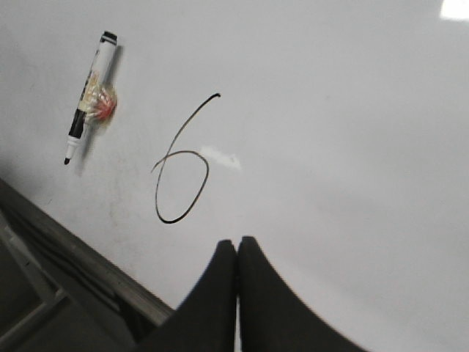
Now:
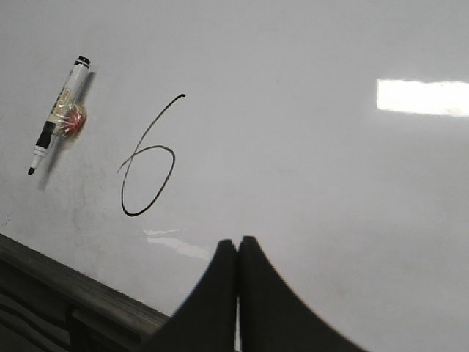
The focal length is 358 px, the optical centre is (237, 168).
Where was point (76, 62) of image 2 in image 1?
[102, 39]
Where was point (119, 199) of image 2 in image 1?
[153, 202]
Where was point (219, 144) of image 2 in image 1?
[257, 163]
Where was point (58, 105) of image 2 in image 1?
[87, 91]
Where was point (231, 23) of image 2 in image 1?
[277, 9]
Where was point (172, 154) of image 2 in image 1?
[206, 164]
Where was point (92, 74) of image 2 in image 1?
[120, 48]
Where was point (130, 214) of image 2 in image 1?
[164, 221]
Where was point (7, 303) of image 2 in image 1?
[57, 269]
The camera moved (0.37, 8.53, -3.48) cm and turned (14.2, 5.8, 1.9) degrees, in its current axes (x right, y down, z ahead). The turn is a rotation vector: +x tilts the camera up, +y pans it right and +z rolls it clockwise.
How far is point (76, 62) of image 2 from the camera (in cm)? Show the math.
In image 1: (102, 39)
Lens distortion: small
Corrected for the turn = (102, 39) rotated by (-14.2, -5.8, -1.9) degrees = (65, 134)
Parallax in y = 134 − 62 = 72 px
Pixels from centre = 134 − 168 = -34 px
Depth = (focal length × move down − pixels from centre × move ahead) ÷ parallax = (358 × 8.53 − (-34) × (-3.48)) ÷ 72 = (3053.74 − 118.32) ÷ 72 = 2935.42 ÷ 72 = 40.8 cm
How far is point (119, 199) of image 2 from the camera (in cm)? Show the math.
In image 1: (153, 202)
Lens distortion: small
Corrected for the turn = (153, 202) rotated by (-14.2, -5.8, -1.9) degrees = (110, 302)
Parallax in y = 302 − 199 = 103 px
Pixels from centre = 302 − 168 = 134 px
Depth = (focal length × move down − pixels from centre × move ahead) ÷ parallax = (358 × 8.53 − 134 × (-3.48)) ÷ 103 = (3053.74 − (-466.32)) ÷ 103 = 3520.06 ÷ 103 = 34.2 cm
